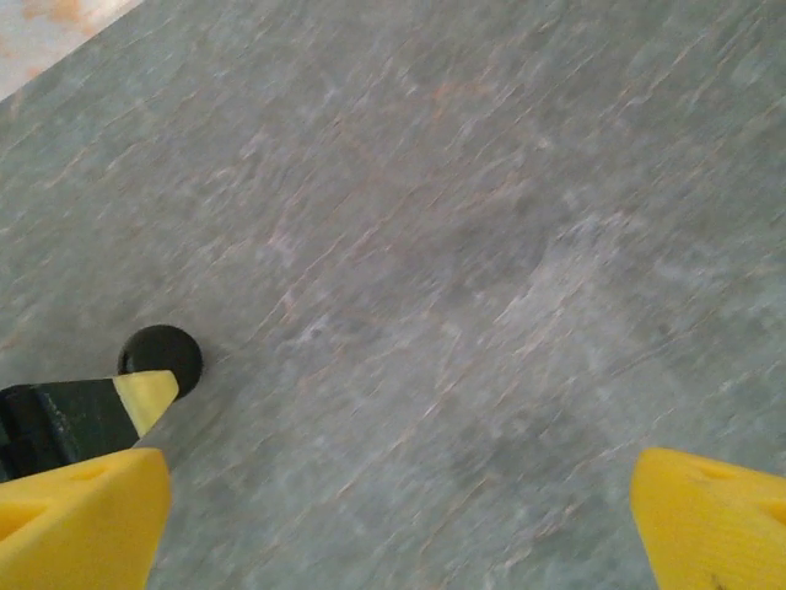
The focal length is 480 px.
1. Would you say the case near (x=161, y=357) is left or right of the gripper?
Left
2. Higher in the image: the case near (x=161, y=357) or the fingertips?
The case near (x=161, y=357)
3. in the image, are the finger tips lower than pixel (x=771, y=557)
No
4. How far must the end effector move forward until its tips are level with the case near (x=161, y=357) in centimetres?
Approximately 17.9 cm
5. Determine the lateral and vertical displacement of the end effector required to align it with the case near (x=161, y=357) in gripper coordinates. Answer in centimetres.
Left by 14.7 cm, down by 9.4 cm
